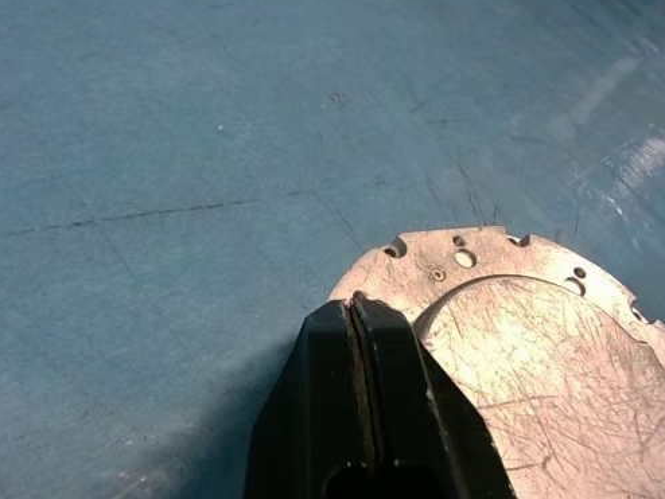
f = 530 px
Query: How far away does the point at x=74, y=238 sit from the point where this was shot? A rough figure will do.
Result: Approximately 12 cm.
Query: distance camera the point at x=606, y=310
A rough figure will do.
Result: Approximately 12 cm.
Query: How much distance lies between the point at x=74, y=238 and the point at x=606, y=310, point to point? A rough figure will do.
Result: Approximately 12 cm.
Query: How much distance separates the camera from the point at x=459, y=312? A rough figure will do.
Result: Approximately 11 cm.
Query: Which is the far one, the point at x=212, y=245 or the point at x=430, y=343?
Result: The point at x=212, y=245.
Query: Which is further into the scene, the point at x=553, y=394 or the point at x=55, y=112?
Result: The point at x=55, y=112.
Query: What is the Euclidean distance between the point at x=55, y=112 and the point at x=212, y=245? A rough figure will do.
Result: Approximately 6 cm.
